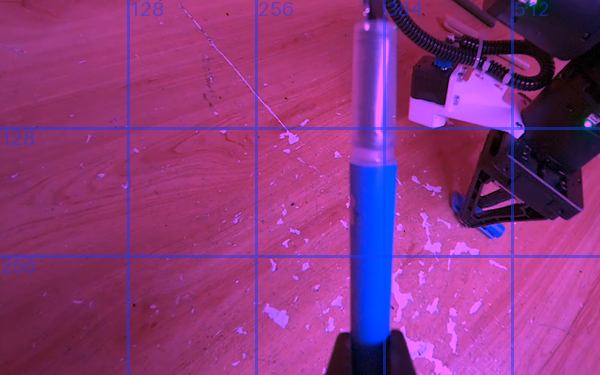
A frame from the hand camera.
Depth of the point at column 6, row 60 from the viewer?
0.305 meters
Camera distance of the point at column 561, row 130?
0.188 meters
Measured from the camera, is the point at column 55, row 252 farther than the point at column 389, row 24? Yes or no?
yes
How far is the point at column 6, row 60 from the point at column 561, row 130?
0.418 meters
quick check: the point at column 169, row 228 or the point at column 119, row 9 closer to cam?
the point at column 169, row 228
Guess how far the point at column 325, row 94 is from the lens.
0.337 meters
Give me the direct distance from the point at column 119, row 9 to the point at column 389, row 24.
0.351 meters
